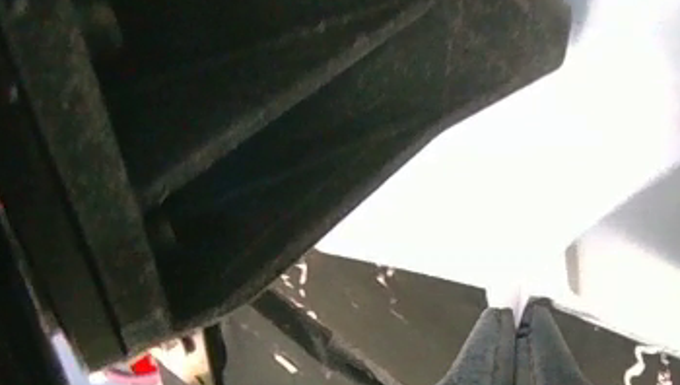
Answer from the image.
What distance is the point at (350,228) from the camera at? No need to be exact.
10 inches.
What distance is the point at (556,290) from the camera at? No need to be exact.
7 inches.
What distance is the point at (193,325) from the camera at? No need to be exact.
4 inches.
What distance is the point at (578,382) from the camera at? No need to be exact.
4 inches.
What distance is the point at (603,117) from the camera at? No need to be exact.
6 inches.
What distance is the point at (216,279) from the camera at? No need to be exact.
4 inches.
